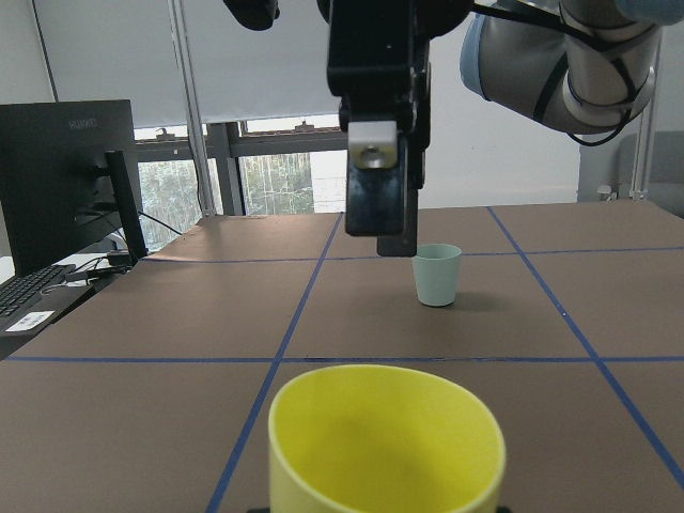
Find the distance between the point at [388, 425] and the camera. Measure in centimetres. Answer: I'd estimate 18 centimetres.
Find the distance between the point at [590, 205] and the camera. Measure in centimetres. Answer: I'd estimate 128 centimetres.
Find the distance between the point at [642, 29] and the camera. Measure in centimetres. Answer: I'd estimate 34 centimetres.
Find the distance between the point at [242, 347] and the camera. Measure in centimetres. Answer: I'd estimate 69 centimetres.
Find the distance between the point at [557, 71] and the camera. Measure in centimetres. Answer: I'd estimate 44 centimetres.
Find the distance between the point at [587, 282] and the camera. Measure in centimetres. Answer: I'd estimate 82 centimetres.
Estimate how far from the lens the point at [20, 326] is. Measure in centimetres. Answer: Looks like 88 centimetres.
